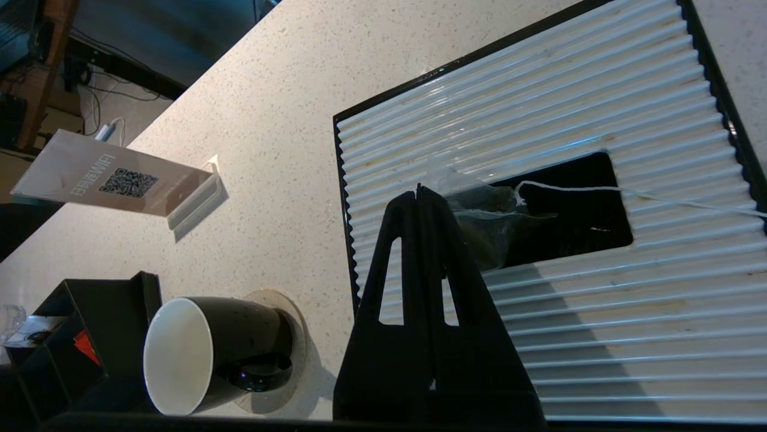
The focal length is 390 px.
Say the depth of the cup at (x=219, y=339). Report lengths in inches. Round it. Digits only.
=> 11
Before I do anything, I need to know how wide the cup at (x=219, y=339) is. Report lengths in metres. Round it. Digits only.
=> 0.08
